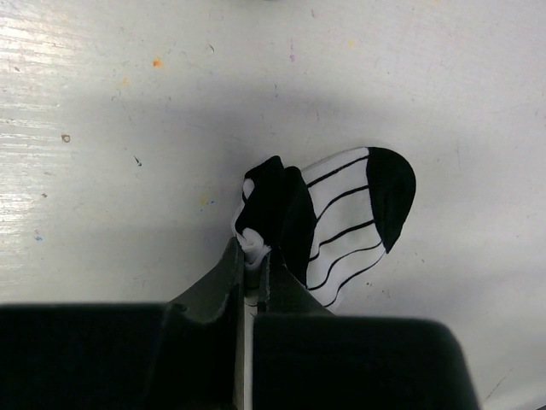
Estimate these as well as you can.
> What's the 3D distance the surface at column 146, row 382 to the surface at column 353, row 37?
[A] 6.6 in [B] 4.4 in
A
> Which is further off, the surface at column 531, row 143 or the surface at column 146, row 382?
[A] the surface at column 531, row 143 [B] the surface at column 146, row 382
A
> Can you tell if the surface at column 353, row 37 is closer to the camera than the surface at column 520, row 84?
[A] Yes [B] No
A
